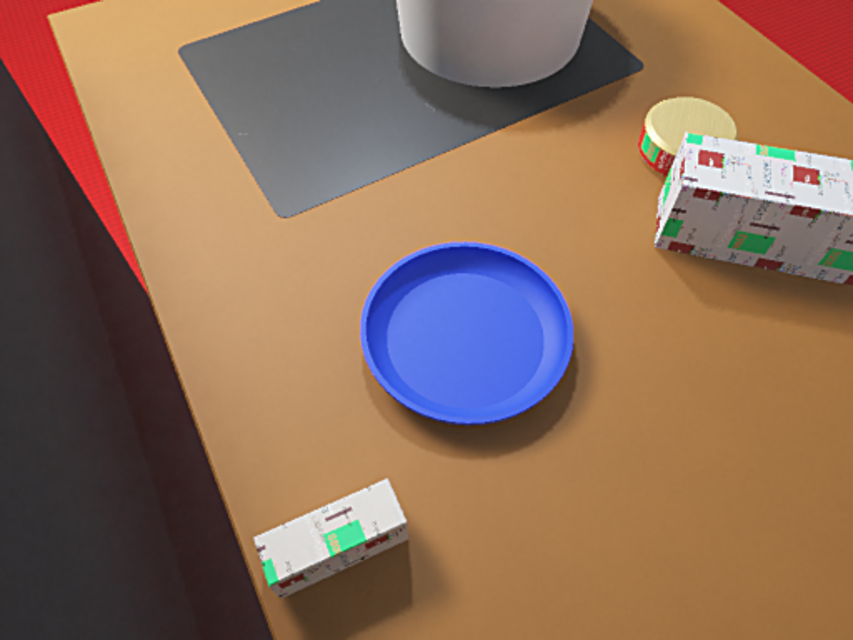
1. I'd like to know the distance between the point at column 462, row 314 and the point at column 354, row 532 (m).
approx. 0.203 meters
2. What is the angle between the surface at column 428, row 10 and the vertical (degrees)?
approx. 5 degrees
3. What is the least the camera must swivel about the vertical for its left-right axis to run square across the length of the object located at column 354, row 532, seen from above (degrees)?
approx. 66 degrees
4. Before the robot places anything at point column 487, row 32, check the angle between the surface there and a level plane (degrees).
approx. 85 degrees
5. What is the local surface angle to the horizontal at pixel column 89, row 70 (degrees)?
approx. 0 degrees
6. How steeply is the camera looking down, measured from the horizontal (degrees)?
approx. 57 degrees
